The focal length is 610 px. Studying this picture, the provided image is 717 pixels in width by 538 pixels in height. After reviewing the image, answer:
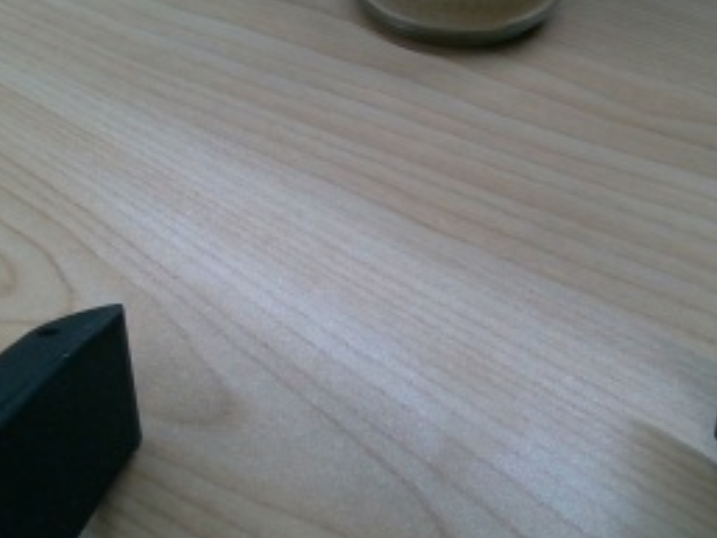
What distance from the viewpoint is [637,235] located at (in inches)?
5.26

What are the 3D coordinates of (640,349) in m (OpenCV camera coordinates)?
(0.054, 0.015, 0.114)

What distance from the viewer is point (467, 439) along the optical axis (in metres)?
0.101

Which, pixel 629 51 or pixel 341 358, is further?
pixel 629 51

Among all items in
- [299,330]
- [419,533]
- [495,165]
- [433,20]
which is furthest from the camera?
[433,20]

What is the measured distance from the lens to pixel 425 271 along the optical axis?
0.408 feet

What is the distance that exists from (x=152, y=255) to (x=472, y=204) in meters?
0.070

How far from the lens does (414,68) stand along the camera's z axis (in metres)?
0.171

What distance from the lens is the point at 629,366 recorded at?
0.112 meters

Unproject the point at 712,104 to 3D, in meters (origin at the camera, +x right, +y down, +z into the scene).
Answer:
(0.099, -0.046, 0.167)

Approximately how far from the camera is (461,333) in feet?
0.378

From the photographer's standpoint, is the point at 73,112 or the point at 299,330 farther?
the point at 73,112

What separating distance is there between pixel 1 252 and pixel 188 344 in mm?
46

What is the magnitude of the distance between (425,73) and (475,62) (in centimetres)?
1.7

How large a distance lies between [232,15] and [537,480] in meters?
0.157

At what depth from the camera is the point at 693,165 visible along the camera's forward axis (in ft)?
0.491

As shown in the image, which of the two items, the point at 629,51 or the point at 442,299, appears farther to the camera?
the point at 629,51

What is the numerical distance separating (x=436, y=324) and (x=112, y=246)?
68 millimetres

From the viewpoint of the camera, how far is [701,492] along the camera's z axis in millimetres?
97

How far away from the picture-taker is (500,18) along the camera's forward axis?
0.172 metres

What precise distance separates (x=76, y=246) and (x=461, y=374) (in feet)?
0.267

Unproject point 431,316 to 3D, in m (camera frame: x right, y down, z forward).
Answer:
(0.014, 0.009, 0.117)

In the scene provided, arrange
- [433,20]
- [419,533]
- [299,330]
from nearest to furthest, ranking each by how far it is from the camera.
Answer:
[419,533], [299,330], [433,20]
